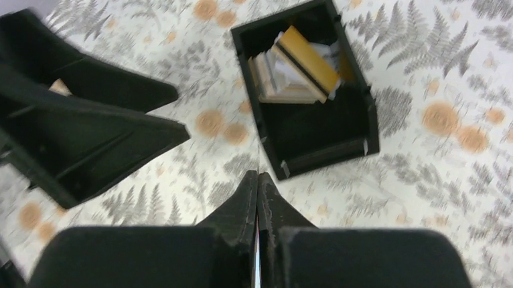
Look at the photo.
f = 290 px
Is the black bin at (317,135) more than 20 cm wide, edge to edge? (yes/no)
no

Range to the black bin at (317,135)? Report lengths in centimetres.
36.2 cm

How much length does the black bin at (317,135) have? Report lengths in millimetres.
178 mm

